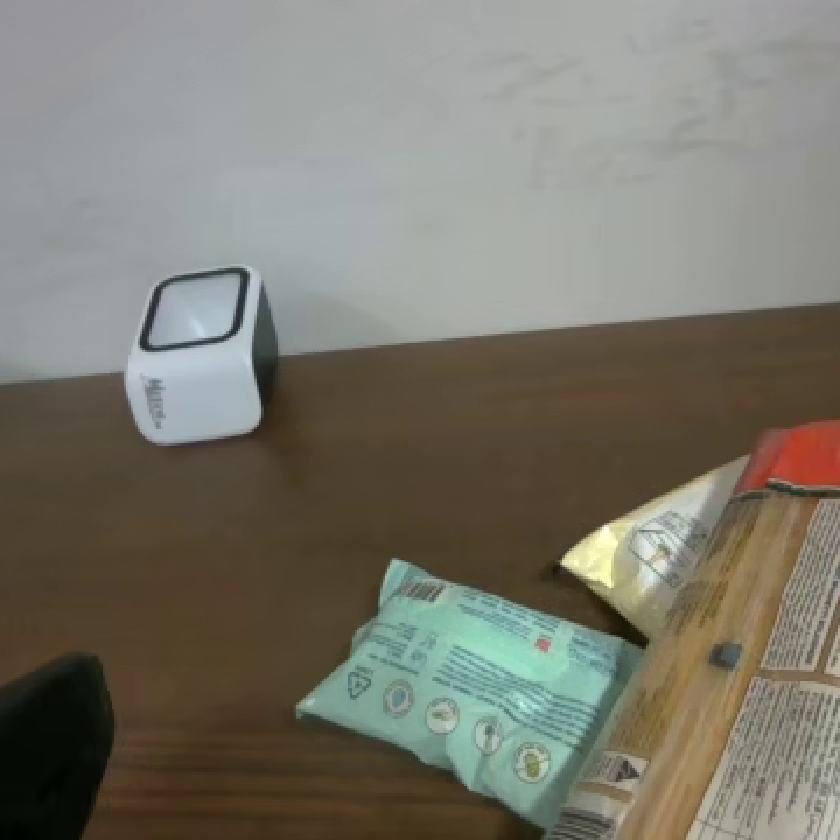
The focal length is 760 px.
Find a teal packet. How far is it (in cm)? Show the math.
Pixel: (481, 680)
Endpoints: (431, 763), (507, 600)
Size in pixels = sqrt((507 - 431)^2 + (763 - 600)^2) = 180 px
True size ≈ 6.6 cm
Distance = focal length * true size / size in pixels = 760 * 6.6 / 180 = 27.9 cm
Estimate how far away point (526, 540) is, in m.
0.395
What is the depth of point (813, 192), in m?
0.557
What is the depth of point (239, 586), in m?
0.393
